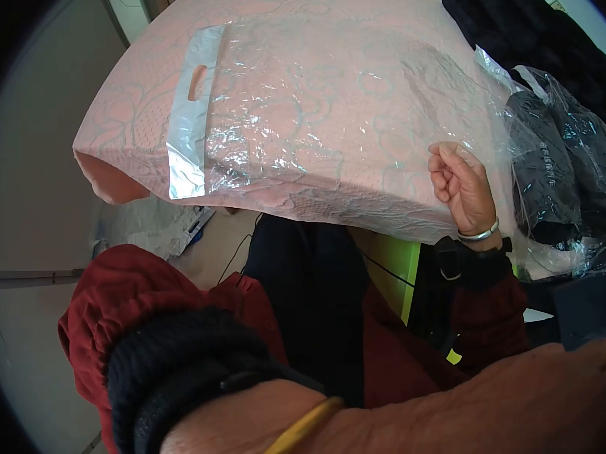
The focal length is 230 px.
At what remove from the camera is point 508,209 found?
0.286 meters

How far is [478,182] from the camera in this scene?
0.204 meters

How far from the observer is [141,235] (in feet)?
2.705

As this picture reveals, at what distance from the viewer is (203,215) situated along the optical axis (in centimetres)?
92.6

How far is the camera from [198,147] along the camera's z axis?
0.236m

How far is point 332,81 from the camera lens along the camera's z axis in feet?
0.897

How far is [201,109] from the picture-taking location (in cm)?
23.7

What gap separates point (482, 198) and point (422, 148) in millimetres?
112

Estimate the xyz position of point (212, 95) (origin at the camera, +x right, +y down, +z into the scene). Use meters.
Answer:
(-0.119, -0.168, 0.248)

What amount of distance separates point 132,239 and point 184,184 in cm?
88.1

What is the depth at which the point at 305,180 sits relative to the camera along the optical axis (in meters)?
0.269

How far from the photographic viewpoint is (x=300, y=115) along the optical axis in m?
0.259

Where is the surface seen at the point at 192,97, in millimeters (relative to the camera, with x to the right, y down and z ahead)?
(-146, -168, 242)

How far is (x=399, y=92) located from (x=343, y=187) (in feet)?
0.607

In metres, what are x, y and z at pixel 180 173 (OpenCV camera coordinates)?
(-0.142, -0.063, 0.236)

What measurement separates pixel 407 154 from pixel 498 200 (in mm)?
201
